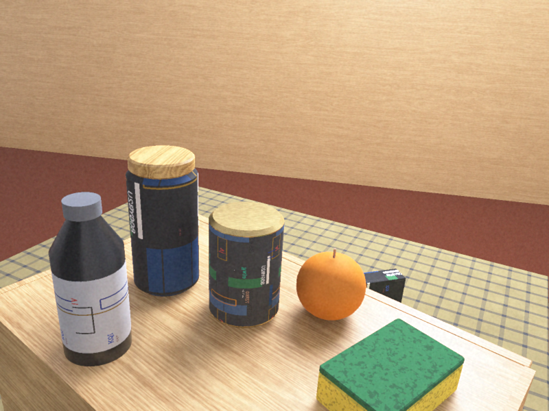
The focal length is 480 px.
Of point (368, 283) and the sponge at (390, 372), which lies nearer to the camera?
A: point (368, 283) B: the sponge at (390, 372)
B
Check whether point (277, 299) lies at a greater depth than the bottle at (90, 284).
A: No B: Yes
B
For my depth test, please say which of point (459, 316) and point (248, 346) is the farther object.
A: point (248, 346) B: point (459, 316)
B
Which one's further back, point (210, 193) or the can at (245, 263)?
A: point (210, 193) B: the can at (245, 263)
A
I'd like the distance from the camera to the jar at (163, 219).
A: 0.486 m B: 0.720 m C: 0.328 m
A
